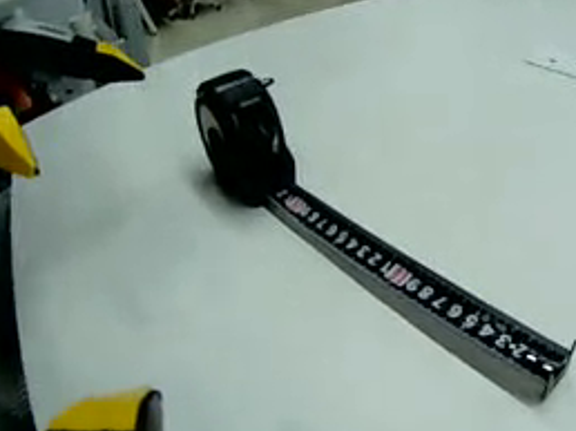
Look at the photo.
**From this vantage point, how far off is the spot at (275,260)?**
0.297 m

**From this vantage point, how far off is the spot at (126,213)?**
0.377 m

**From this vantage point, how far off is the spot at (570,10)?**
0.698 m

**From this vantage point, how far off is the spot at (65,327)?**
0.283 m

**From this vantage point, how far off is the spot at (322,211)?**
0.309 m

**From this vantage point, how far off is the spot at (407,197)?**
0.321 m

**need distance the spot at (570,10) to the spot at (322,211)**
0.728 m

